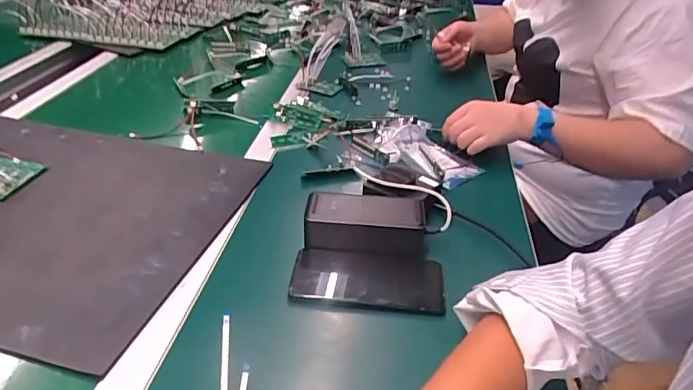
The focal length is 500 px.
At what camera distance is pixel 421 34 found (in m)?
1.15

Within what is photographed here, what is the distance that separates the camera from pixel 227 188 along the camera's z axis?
0.63 m

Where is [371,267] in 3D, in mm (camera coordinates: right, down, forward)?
(27, 77, 534)

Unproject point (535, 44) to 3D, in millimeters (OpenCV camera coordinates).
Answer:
(343, -272, 907)

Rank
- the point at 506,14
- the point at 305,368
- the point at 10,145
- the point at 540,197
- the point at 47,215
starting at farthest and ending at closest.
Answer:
the point at 506,14 > the point at 540,197 > the point at 10,145 > the point at 47,215 > the point at 305,368

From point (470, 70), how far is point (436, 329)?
692 millimetres

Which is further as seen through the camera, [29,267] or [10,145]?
[10,145]

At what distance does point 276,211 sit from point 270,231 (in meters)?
0.04

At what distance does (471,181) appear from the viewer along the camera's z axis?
67.9 centimetres

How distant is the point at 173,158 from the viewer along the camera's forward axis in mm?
686

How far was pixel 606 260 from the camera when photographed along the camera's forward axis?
345mm

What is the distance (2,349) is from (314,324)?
275 millimetres

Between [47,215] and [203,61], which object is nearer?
[47,215]

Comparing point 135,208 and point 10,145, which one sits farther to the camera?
point 10,145

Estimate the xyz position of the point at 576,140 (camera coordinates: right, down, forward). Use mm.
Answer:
(321, -76, 700)

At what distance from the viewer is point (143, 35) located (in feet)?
3.40

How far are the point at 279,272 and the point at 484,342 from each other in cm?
24.5

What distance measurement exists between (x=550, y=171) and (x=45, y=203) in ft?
2.52

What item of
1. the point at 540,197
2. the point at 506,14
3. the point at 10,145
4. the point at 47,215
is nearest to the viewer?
the point at 47,215

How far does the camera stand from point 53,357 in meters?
0.43

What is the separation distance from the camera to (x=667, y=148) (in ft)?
2.27

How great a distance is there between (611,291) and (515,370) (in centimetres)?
8.5

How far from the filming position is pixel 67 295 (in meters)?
0.48
